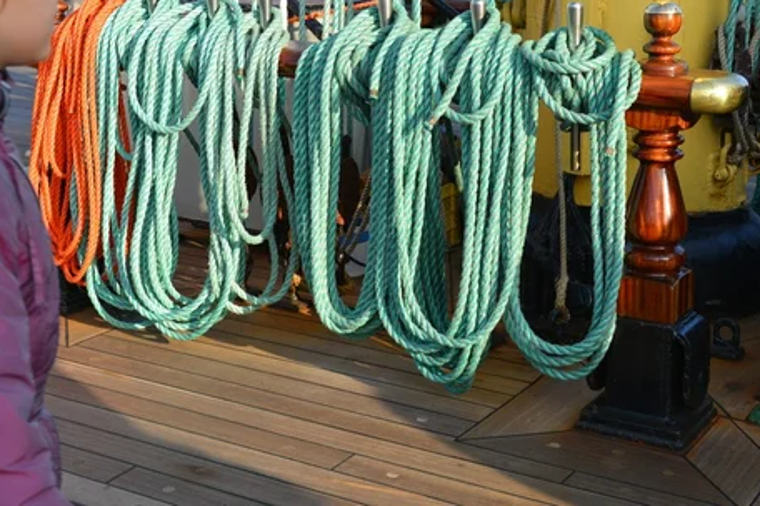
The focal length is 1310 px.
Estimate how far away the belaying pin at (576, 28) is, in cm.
262.1
